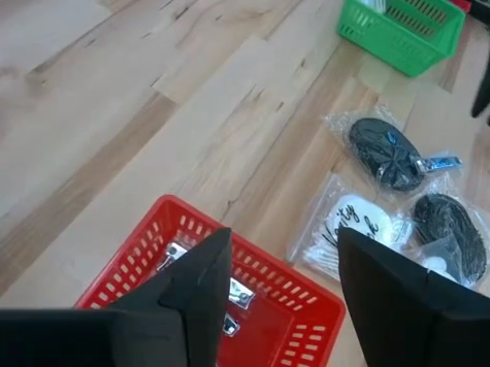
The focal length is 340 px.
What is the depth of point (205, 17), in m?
0.403
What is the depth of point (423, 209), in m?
0.351
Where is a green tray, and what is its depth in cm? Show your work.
Position in the image: (409, 35)
Endpoints: (341, 36), (458, 36)
Apparent span = 458 − 341 = 117 px
True span ≈ 14.5 cm
Distance = focal length × true span ÷ apparent span = 340 × 14.5 ÷ 117 = 42.1 cm
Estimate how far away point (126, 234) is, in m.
0.273
